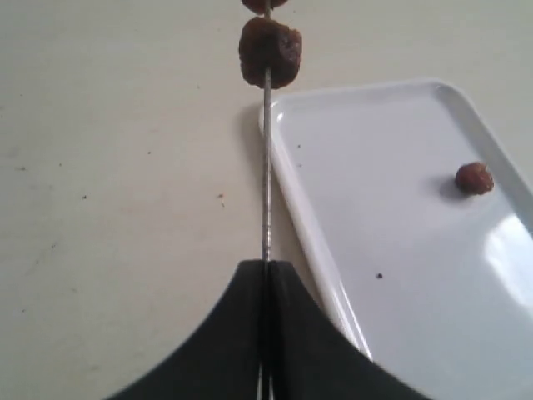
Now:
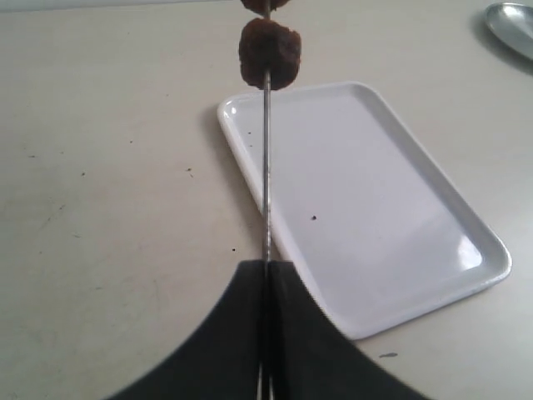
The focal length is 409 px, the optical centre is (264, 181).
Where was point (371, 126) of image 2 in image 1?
[455, 143]
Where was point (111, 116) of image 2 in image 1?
[125, 113]
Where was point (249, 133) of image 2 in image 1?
[298, 147]
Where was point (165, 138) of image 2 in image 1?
[191, 149]
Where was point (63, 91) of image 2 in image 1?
[68, 74]
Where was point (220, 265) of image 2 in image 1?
hidden
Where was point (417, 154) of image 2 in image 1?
[514, 189]
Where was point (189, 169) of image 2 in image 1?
[221, 195]
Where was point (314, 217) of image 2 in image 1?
[376, 277]
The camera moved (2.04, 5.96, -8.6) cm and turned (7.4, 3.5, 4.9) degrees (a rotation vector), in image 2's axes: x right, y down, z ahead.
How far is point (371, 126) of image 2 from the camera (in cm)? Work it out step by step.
Same point in image 1: (455, 143)
Lens distortion: small
Without the rotation = (455, 143) rotated by (-7.4, -3.5, -4.9) degrees = (423, 182)
Parallax in y = 182 - 126 = 56 px
Pixels from centre = 182 - 181 = 1 px
Depth = (focal length × move down - pixels from centre × move ahead) / parallax = (409 × 5.96 - 1 × (-8.6)) / 56 = (2437.64 - (-8.6)) / 56 = 2446.24 / 56 = 43.7 cm
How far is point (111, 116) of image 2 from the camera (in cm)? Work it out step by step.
Same point in image 1: (125, 113)
Lens distortion: small
Without the rotation = (125, 113) rotated by (-7.4, -3.5, -4.9) degrees = (95, 179)
Parallax in y = 179 - 116 = 63 px
Pixels from centre = 179 - 181 = -2 px
Depth = (focal length × move down - pixels from centre × move ahead) / parallax = (409 × 5.96 - (-2) × (-8.6)) / 63 = (2437.64 - 17.2) / 63 = 2420.44 / 63 = 38.4 cm
